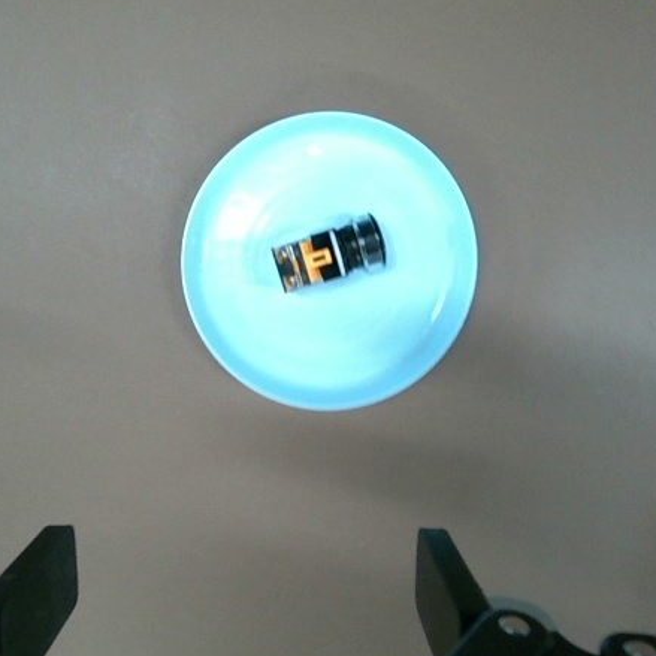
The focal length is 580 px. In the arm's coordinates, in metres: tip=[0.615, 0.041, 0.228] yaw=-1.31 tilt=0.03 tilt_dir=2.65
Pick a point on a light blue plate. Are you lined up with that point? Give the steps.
Light blue plate: at (342, 342)
Spot straight below the gripper: (273, 400)
Offset right in the image: about 0.047 m
Offset up in the image: about 0.036 m
Image right, in the arm's axes = (cos(yaw), sin(yaw)) = (cos(-1.31), sin(-1.31)) = (0.258, -0.966)
Image up, in the arm's axes = (-sin(yaw), cos(yaw)) = (0.966, 0.258)
Move = offset right * image right + offset up * image up = 0.047 * (0.258, -0.966) + 0.036 * (0.966, 0.258) = (0.047, -0.036) m
Target = tip + move = (0.615, 0.041) + (0.047, -0.036) = (0.662, 0.005) m
Length of the move = sqrt(0.047^2 + (-0.036)^2) = 0.059 m
Lined up (within 0.02 m)? 0.059 >= 0.02, so no
